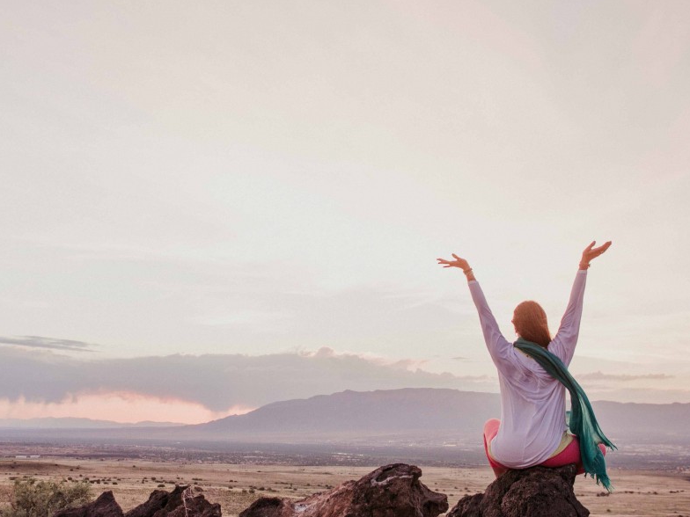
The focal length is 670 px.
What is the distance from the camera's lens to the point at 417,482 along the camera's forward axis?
12.1 metres

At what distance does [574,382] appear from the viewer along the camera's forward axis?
756 centimetres

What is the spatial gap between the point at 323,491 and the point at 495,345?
6262 mm

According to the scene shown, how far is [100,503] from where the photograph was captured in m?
11.4

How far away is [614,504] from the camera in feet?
242

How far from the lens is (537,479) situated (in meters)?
7.86

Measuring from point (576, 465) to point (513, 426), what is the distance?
922 millimetres

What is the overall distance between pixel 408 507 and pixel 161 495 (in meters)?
5.58

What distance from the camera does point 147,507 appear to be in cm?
1391

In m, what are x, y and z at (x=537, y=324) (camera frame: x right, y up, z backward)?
(2.17, -0.77, -7.74)

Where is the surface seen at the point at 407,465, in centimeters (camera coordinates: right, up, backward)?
(109, -370, -1195)

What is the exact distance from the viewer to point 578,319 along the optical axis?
7695 millimetres

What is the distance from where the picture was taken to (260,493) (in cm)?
6145

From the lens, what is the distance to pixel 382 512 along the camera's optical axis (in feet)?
37.1

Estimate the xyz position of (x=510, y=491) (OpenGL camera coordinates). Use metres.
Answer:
(1.93, -2.76, -7.98)
